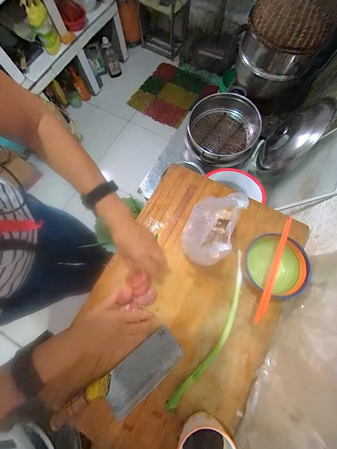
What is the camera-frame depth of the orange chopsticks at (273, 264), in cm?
36.4
